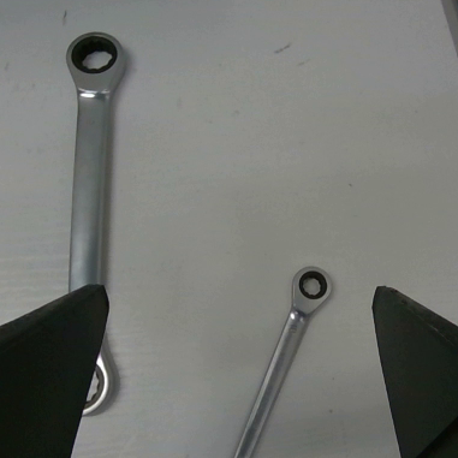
the small silver wrench @ <267, 396> camera range: 25.3 cm
the long combination wrench @ <87, 182> left-right relation to gripper: left
the long combination wrench @ <87, 182> along-axis offset from the jaw tips: 12.2 cm
lateral move to align with the small silver wrench @ <267, 396>: 1.2 cm right
